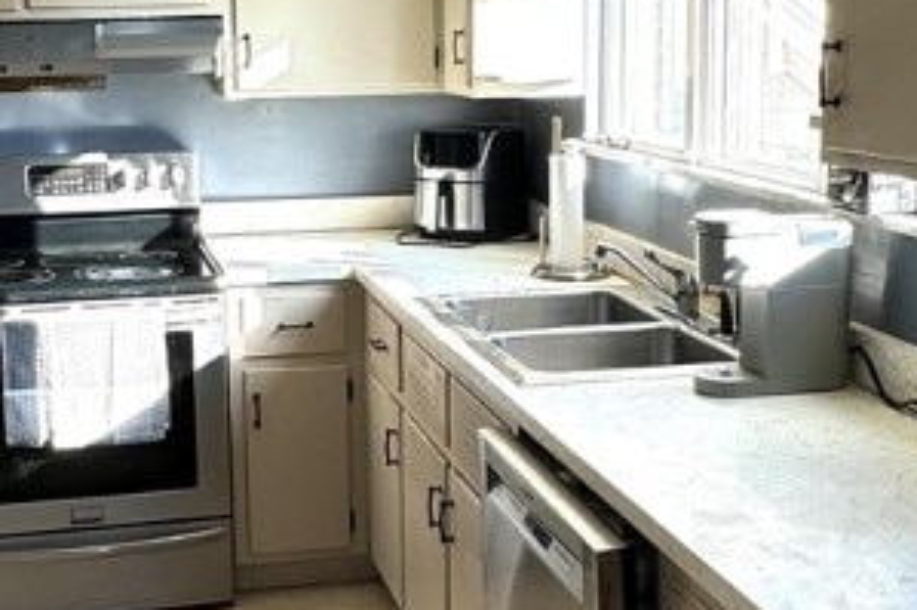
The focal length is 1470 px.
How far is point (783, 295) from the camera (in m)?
2.387
